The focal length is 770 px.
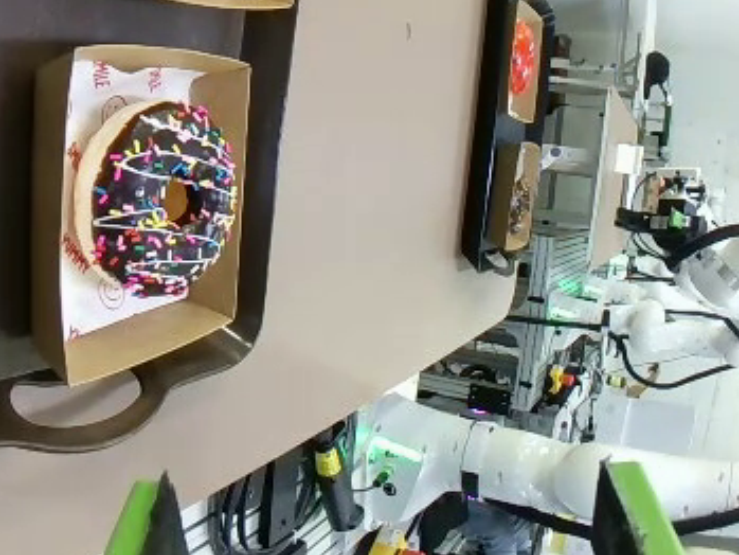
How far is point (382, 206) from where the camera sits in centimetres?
68.2

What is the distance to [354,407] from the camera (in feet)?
2.279

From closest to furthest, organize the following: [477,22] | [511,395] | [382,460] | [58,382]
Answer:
[58,382] < [477,22] < [382,460] < [511,395]

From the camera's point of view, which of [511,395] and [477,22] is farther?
[511,395]

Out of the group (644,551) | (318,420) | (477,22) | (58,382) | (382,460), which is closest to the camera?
(644,551)

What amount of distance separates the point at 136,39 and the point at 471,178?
59.8cm

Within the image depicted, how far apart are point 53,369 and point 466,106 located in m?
0.624

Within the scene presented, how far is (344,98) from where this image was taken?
57.9 cm

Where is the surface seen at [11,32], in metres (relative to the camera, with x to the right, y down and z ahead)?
(-0.153, -0.102, 0.289)

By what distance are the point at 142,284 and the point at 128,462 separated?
12.2 centimetres

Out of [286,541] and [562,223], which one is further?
[562,223]

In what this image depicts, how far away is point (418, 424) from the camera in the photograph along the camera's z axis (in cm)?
114.2

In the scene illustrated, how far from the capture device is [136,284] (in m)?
0.346

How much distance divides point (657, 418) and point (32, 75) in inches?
105.45

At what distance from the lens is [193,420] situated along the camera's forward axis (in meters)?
0.467

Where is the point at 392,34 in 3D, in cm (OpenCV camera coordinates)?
(2.0, -21.0, 64.1)

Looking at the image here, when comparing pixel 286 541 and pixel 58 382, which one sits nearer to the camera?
pixel 58 382

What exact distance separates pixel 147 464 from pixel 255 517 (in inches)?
18.54

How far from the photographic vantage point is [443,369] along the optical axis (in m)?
2.890

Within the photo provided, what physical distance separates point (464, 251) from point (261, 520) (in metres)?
0.406

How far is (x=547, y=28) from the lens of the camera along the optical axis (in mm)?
1021

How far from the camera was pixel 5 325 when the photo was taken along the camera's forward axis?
0.315 metres

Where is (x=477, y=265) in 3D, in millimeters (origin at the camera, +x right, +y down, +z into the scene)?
(131, -14, 921)
